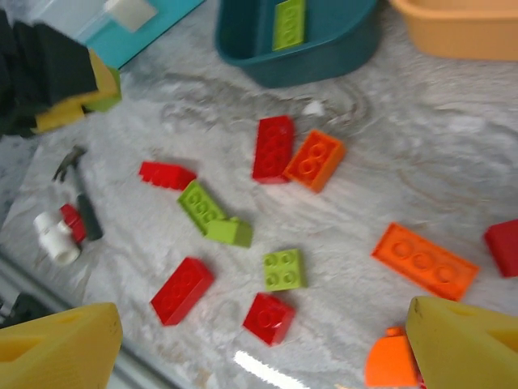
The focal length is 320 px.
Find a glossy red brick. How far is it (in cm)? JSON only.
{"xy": [276, 131], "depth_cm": 30.5}
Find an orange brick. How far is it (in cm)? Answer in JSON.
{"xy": [435, 269], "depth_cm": 21.8}
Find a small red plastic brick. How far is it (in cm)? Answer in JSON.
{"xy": [191, 279], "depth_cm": 30.4}
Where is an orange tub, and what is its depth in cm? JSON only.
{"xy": [454, 28], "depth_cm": 22.0}
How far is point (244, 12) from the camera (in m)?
0.361
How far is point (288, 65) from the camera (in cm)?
29.0
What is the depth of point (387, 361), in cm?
20.1
